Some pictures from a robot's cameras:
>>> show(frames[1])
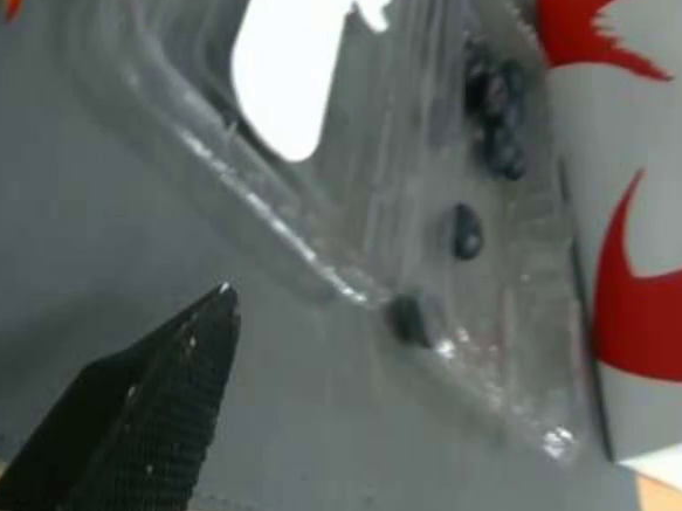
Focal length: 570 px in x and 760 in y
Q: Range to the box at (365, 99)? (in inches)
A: 7.8 inches
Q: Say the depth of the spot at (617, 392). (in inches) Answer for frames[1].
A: 12.5 inches
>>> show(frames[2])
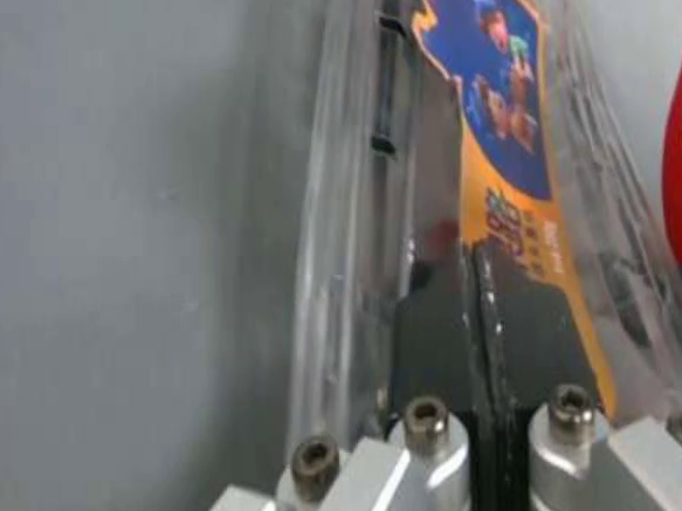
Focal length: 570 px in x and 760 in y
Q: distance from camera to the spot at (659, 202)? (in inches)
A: 9.5 inches
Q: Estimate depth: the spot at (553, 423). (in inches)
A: 3.6 inches
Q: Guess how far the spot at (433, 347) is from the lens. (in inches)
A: 4.5 inches
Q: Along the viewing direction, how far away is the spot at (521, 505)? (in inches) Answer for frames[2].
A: 4.0 inches
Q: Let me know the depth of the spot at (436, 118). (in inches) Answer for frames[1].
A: 9.2 inches
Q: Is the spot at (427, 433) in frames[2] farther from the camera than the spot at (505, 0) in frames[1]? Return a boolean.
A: false
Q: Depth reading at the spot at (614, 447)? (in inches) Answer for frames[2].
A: 3.1 inches
